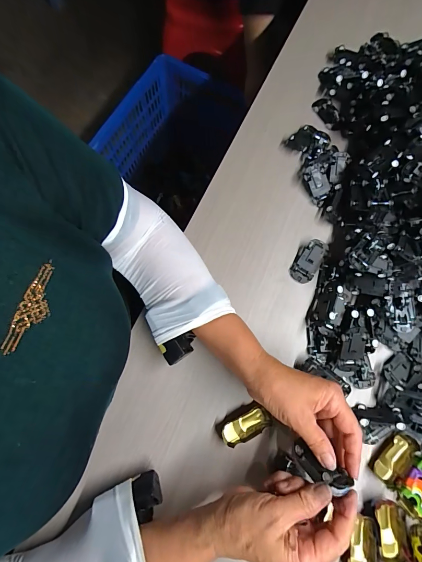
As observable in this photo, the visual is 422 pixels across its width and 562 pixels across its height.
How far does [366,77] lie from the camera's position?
494mm

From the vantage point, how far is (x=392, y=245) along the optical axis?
0.401m

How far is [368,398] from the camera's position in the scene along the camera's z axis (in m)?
0.398

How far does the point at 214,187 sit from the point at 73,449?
1.292 ft

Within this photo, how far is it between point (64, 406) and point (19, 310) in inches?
3.46

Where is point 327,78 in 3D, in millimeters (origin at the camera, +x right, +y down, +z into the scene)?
(210, -364, 535)

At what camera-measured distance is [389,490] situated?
370 millimetres

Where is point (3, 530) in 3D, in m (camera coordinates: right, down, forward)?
(-0.151, 0.182, 0.216)

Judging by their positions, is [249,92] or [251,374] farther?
[249,92]

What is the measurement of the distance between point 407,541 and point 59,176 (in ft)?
1.723

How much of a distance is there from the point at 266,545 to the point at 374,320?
0.929 feet

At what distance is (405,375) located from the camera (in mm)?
393

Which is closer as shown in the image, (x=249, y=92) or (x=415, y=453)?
(x=415, y=453)

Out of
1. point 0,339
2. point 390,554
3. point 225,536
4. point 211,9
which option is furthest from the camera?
point 211,9

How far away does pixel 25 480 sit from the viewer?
218 mm

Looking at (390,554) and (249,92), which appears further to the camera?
(249,92)

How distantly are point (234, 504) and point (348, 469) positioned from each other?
11.7cm

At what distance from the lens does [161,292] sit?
1.192 feet

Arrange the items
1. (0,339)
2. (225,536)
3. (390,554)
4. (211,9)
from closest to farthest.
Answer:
(0,339)
(225,536)
(390,554)
(211,9)

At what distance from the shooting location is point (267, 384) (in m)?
0.303

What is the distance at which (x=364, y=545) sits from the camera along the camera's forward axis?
0.360 metres

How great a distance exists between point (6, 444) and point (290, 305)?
339mm

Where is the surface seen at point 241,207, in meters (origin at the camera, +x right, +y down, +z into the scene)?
(0.048, -0.117, 0.474)
